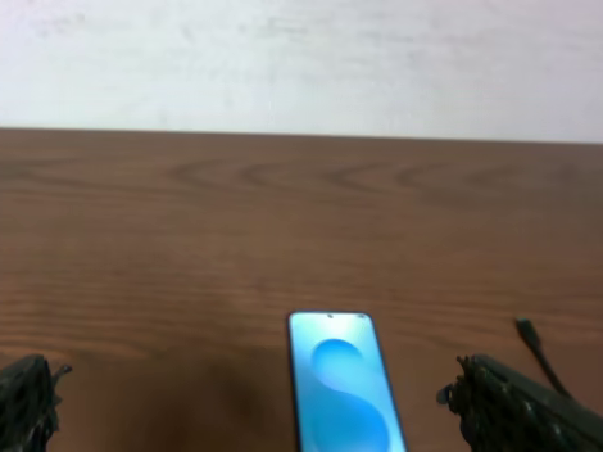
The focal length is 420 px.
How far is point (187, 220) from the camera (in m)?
0.45
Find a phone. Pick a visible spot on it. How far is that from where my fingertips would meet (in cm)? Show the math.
Where the fingertips would meet: pixel (248, 379), depth ≈ 9.5 cm
Phone: pixel (349, 432), depth ≈ 29.3 cm
Forward = object depth - fingertip depth = 29.3 - 9.5 = 19.8 cm
Right of the fingertips ≈ 7.0 cm
Down from the fingertips ≈ 10.8 cm
Distance = √(forward² + right² + down²) = √(19.8² + 7.0² + 10.8²) = 23.6 cm
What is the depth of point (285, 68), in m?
0.53
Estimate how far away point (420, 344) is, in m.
0.36
